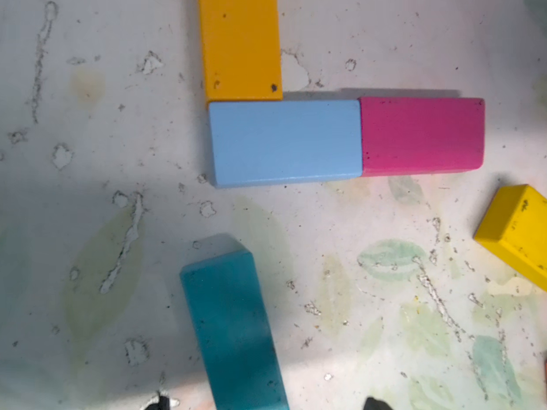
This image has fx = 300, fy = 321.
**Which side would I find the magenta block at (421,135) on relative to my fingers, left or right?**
right

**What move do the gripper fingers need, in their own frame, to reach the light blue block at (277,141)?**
0.3 cm right; 6.6 cm up; 5.1 cm forward

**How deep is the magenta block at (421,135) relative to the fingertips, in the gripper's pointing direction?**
about 6.4 cm

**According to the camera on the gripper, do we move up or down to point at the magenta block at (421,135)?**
up

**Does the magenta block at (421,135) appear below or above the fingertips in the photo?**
above

